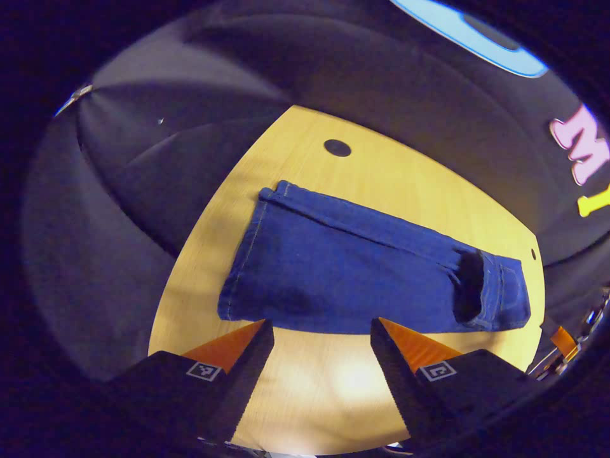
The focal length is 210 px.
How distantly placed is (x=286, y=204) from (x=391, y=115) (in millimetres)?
298

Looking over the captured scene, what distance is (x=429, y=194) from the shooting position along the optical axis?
13.43 inches

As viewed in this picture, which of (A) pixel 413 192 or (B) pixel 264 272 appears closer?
(B) pixel 264 272

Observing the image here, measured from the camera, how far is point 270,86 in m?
0.297

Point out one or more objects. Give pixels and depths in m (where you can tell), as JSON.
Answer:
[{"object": "cuffs", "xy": [237, 270], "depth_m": 0.214}, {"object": "wooden table", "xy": [388, 184], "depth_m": 0.325}, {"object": "waist", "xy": [498, 292]}]

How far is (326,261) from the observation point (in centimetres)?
24.0

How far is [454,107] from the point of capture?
0.227 m

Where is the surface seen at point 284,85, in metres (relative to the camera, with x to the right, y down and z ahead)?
(-0.048, -0.320, 0.305)

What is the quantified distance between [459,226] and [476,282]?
0.143 meters

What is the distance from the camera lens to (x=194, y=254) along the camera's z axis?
0.212 meters

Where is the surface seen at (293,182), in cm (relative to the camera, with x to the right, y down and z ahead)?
(-1.7, -7.6, 28.8)

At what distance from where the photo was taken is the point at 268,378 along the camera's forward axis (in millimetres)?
162

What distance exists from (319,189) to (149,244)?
1.447ft

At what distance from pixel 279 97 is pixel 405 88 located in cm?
24.2

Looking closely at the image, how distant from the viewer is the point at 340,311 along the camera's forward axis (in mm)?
211

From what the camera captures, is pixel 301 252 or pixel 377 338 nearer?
pixel 377 338

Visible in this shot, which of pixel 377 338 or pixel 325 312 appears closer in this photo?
pixel 377 338

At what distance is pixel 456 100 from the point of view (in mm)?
210
